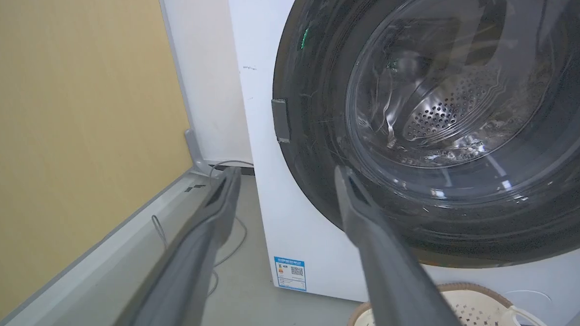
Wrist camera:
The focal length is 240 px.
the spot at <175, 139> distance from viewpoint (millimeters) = 947
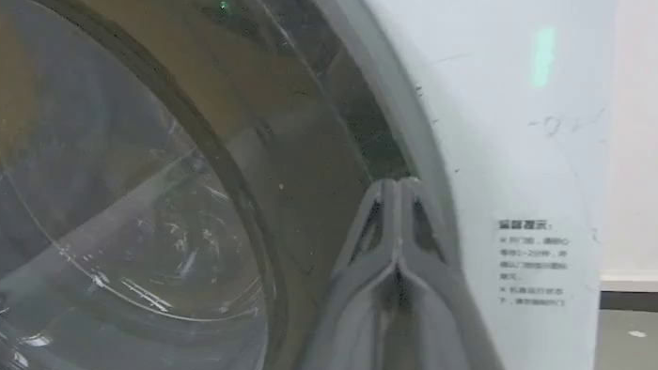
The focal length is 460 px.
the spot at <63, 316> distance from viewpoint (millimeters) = 362
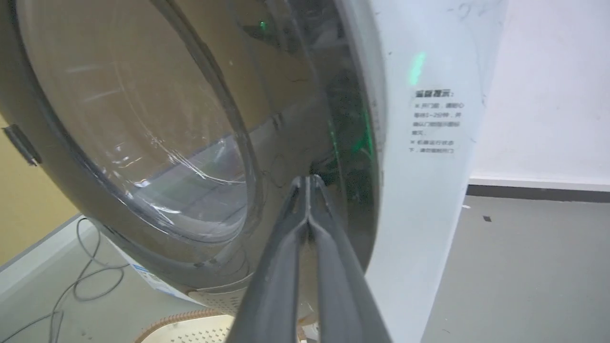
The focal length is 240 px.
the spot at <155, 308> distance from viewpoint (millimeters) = 566
